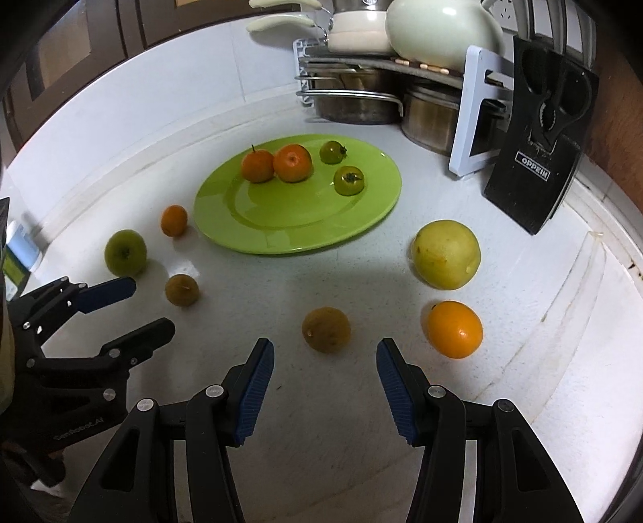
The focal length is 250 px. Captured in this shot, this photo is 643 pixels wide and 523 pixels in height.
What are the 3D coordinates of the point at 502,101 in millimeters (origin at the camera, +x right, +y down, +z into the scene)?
(211, -207, 179)

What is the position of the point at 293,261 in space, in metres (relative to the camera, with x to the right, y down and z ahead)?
(-0.025, -0.012, 0.199)

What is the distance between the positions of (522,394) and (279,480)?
0.169 meters

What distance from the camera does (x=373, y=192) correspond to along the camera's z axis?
0.731 ft

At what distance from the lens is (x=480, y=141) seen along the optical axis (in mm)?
244

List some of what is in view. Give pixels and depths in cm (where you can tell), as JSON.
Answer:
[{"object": "black knife block", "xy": [539, 160]}, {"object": "green apple", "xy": [125, 252], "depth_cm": 18.1}, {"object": "green plate", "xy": [281, 229], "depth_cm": 20.7}, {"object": "yellow fruit", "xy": [446, 254], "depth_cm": 14.3}]

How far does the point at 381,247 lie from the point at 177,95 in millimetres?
490

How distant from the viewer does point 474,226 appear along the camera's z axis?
211mm

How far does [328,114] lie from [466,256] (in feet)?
1.253

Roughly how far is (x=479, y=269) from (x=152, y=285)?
11.75 inches

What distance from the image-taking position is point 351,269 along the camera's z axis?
19.1cm

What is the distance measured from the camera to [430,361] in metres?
0.143

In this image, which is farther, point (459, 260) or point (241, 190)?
point (241, 190)

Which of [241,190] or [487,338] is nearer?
[487,338]

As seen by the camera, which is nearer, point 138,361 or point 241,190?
point 138,361

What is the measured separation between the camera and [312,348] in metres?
0.155

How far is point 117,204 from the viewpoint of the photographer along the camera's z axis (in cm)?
31.3

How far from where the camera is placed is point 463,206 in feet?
0.754
